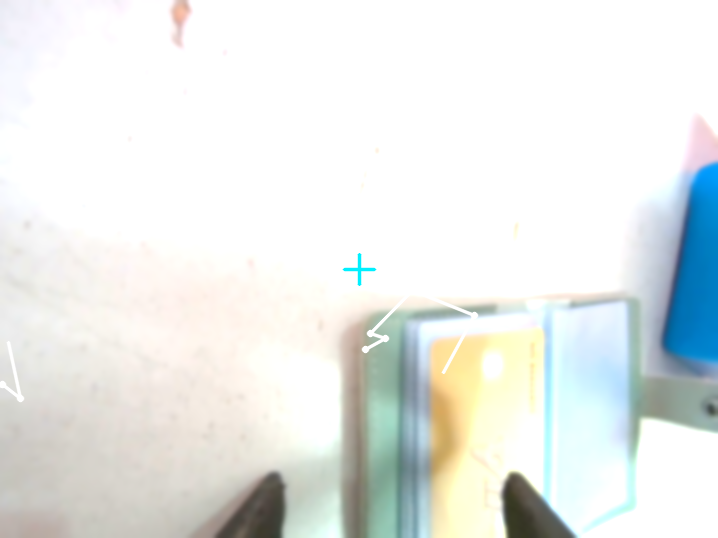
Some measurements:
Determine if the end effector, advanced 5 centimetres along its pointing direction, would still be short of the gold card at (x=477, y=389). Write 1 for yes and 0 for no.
0
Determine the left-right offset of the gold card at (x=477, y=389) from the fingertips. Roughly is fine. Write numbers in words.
Three centimetres right
